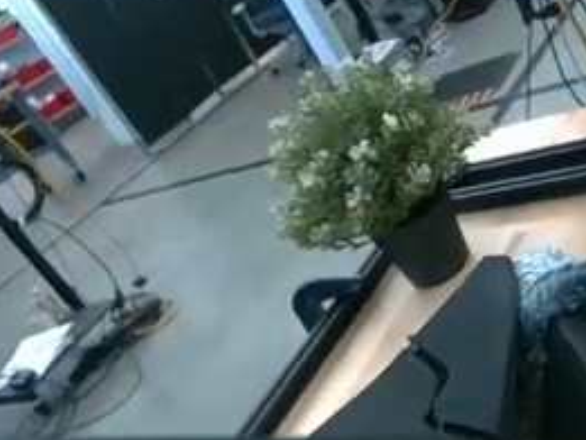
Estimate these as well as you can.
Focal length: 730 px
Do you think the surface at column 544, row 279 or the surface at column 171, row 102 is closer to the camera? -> The surface at column 544, row 279.
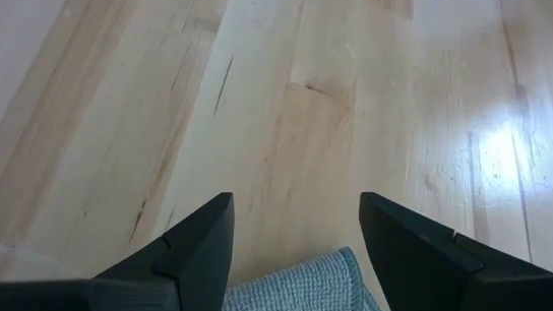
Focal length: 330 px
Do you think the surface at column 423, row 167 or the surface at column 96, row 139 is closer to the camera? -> The surface at column 96, row 139.
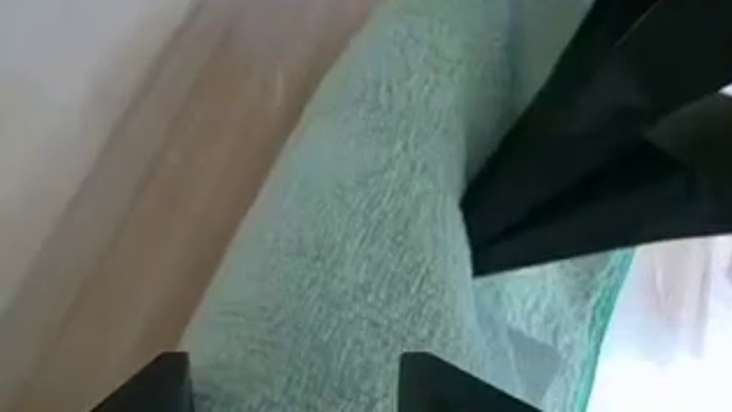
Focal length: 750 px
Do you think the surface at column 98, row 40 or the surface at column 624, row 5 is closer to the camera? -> The surface at column 98, row 40.
